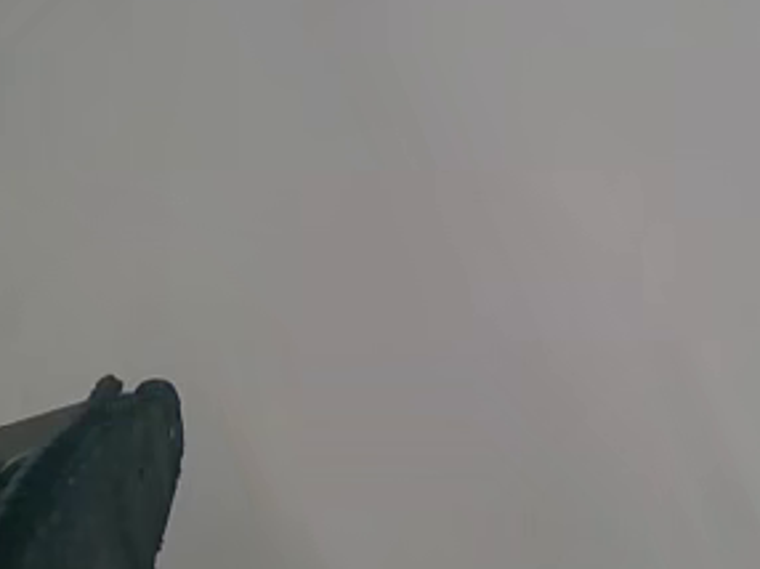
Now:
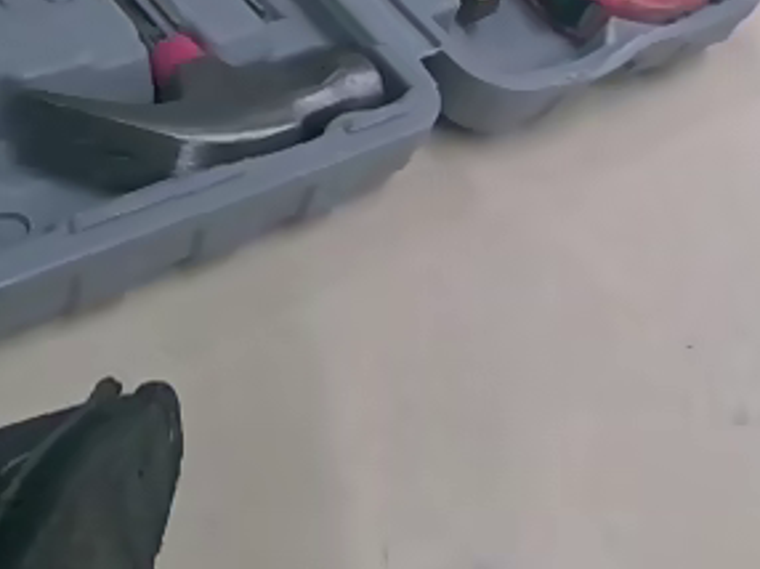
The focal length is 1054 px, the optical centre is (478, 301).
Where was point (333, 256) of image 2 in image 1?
out of view
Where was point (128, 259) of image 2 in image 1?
out of view
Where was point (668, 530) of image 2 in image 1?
out of view
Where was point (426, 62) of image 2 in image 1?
out of view
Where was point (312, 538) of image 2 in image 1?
out of view
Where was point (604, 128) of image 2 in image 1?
out of view
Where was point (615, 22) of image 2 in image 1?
out of view
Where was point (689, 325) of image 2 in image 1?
out of view
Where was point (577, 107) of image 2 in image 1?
out of view
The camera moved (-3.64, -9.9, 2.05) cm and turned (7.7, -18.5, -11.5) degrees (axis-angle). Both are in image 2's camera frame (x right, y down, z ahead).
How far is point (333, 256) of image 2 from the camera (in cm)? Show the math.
In image 1: out of view, so can't triangulate
Depth ≈ 22.3 cm
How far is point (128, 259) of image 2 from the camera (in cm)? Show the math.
In image 1: out of view, so can't triangulate
Depth ≈ 18.9 cm
